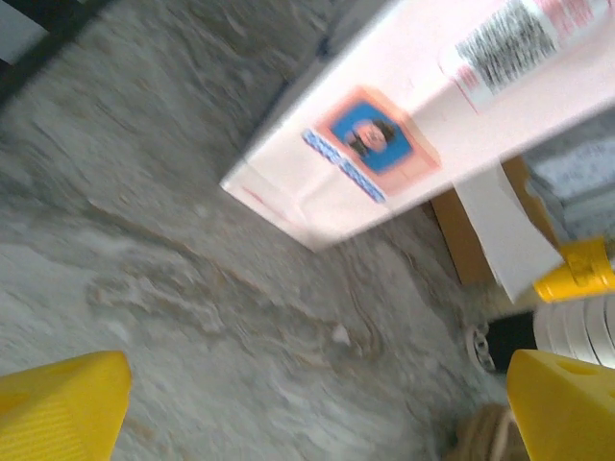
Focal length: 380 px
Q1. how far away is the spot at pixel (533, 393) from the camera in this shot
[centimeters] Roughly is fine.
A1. 8 cm

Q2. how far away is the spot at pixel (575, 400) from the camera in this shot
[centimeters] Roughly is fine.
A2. 7 cm

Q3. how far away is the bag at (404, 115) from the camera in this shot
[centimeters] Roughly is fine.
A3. 24 cm

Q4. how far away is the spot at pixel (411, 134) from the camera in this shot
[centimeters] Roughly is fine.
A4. 24 cm

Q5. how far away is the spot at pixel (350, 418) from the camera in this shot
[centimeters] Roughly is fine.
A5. 35 cm

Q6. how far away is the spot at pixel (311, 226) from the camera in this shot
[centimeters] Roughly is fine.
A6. 35 cm

